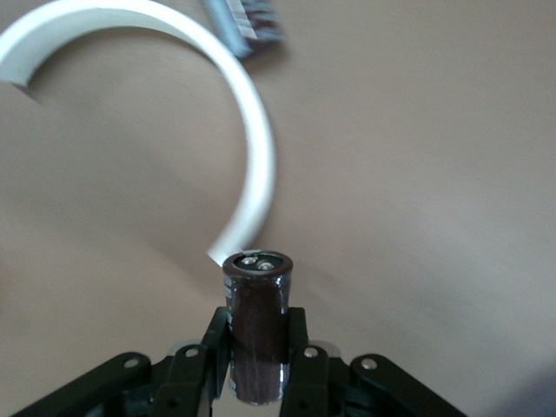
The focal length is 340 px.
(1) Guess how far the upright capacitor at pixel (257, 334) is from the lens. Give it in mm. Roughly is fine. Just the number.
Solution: 134
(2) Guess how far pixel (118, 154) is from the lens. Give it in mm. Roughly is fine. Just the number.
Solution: 200
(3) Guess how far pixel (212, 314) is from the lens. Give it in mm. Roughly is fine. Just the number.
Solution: 218
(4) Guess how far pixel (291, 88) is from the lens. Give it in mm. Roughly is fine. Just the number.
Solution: 190
